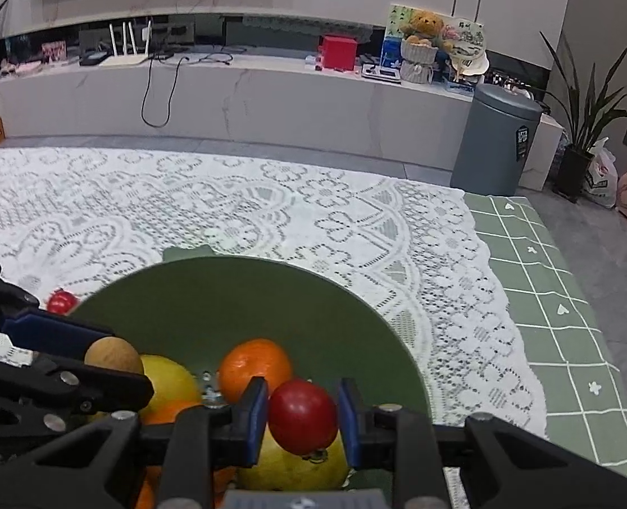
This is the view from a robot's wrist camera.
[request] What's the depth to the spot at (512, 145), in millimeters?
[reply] 1259 mm.
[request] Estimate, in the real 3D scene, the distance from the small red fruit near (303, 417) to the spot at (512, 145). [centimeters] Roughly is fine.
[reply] 137 cm.
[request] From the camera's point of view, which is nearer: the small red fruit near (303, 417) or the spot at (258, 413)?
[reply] The spot at (258, 413).
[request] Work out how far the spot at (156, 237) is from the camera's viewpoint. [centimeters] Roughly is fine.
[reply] 40 cm.
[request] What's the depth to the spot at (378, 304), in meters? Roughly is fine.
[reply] 0.35 m.
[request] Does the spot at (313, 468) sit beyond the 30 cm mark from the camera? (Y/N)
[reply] N.
